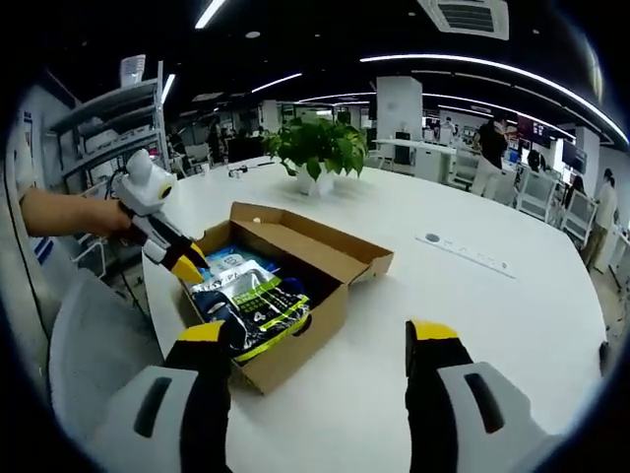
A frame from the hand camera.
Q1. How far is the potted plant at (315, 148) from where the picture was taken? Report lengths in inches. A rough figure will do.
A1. 25 inches

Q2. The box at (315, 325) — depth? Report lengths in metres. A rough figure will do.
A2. 0.21 metres

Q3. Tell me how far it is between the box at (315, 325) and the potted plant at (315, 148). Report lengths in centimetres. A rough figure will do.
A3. 56 centimetres

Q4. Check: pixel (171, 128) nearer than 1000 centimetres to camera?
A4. yes

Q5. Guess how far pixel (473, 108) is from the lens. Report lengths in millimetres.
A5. 4095 millimetres

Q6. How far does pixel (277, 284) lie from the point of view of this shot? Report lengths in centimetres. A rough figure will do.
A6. 28 centimetres

